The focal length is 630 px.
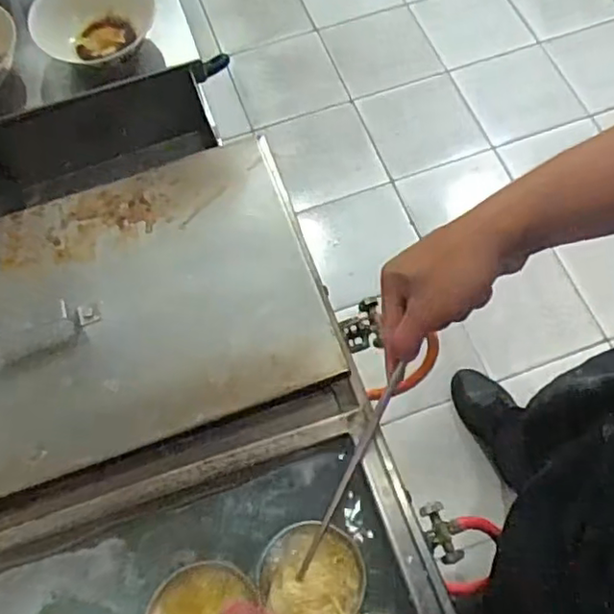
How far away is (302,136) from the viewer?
1.777 meters

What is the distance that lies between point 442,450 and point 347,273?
0.469 meters

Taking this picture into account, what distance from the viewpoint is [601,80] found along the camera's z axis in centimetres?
185.0

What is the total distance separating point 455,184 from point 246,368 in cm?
122.3

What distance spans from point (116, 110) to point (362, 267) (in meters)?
0.834

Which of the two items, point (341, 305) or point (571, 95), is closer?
point (341, 305)

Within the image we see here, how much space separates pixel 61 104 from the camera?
799 millimetres

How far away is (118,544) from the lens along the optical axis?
62.9cm

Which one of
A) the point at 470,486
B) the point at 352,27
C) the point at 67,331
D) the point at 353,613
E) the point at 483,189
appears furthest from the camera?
the point at 352,27

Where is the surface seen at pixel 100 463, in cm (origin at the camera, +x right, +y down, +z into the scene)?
(-19.5, 14.8, 60.6)

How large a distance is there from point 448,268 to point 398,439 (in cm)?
104.2

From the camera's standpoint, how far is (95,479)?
0.600m

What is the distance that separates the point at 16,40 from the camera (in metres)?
0.805

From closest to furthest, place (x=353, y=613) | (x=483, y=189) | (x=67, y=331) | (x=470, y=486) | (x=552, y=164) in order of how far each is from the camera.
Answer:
(x=552, y=164) < (x=353, y=613) < (x=67, y=331) < (x=470, y=486) < (x=483, y=189)

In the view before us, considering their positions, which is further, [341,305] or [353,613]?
[341,305]

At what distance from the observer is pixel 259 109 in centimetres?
193.0

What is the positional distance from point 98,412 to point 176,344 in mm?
98

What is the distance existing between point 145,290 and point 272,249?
140 millimetres

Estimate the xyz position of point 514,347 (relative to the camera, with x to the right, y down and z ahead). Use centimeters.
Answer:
(49.0, 9.5, 148.8)

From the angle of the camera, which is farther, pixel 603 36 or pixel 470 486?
pixel 603 36

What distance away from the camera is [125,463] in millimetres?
606

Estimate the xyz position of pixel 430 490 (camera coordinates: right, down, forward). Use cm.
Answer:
(27.3, 40.3, 139.9)

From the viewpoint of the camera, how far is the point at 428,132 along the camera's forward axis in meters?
1.799
